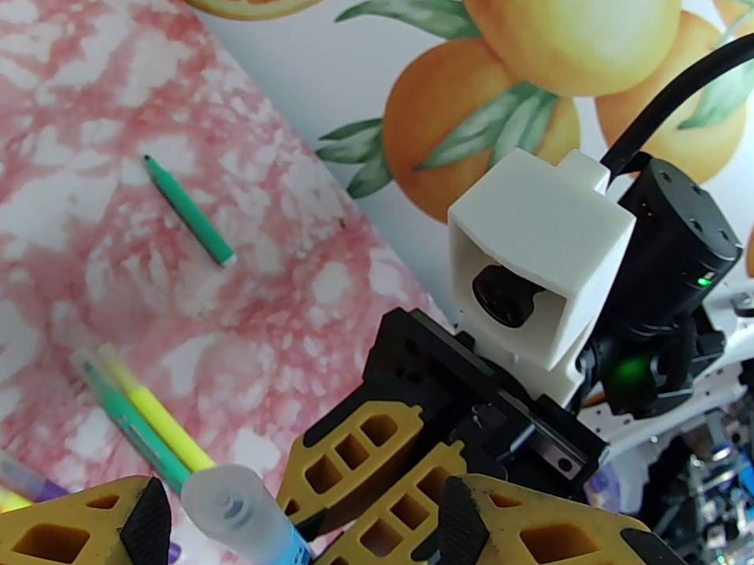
If a second camera were placed far out along the first camera's view direction, facing back at it, which object would it see as more distant, the yellow pen at <166, 427> or the translucent cylindrical cap at <225, 499>? the translucent cylindrical cap
If the next step is grabbing the yellow pen at <166, 427>, which way, right or left in the camera image, should the gripper head? left
If the gripper swept sideways toward the yellow pen at <166, 427>, which of its sides, right or left, would the gripper reach last, as seen from the camera? left
If you faced the camera, which of your ears, right or left, would be nearer to the translucent cylindrical cap at <225, 499>? right
